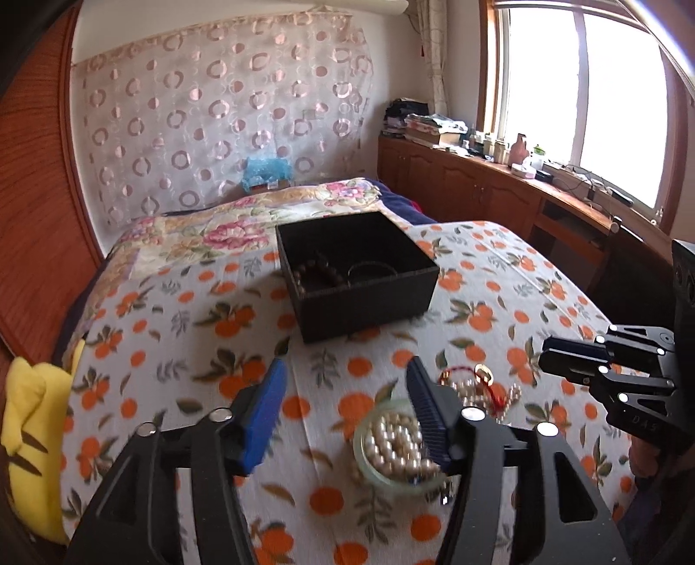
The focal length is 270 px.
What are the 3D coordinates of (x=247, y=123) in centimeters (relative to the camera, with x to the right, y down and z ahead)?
(-72.4, -125.1, 154.6)

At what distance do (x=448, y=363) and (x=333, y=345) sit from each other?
0.338 ft

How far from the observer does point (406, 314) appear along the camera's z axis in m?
0.252

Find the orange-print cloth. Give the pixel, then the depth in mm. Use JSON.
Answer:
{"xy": [183, 348], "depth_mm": 219}

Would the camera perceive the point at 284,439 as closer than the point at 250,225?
Yes

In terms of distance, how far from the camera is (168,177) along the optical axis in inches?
58.64

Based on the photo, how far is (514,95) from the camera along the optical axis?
1204 millimetres

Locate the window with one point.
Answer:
[607,108]

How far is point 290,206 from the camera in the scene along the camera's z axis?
3.972ft

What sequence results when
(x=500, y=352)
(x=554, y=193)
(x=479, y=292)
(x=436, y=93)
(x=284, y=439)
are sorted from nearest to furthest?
(x=284, y=439) → (x=500, y=352) → (x=479, y=292) → (x=554, y=193) → (x=436, y=93)

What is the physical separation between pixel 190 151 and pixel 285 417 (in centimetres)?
201.2

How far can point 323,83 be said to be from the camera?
1.533 metres

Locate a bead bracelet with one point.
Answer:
(315, 273)

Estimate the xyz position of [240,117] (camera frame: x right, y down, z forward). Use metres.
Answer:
(-0.766, -1.278, 1.493)

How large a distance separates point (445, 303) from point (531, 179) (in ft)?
4.486

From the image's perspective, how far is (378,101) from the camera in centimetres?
177.2

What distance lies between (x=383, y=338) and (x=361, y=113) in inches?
85.09

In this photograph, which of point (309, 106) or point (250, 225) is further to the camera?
point (309, 106)

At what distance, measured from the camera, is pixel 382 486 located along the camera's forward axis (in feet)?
0.440

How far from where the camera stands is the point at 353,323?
232mm
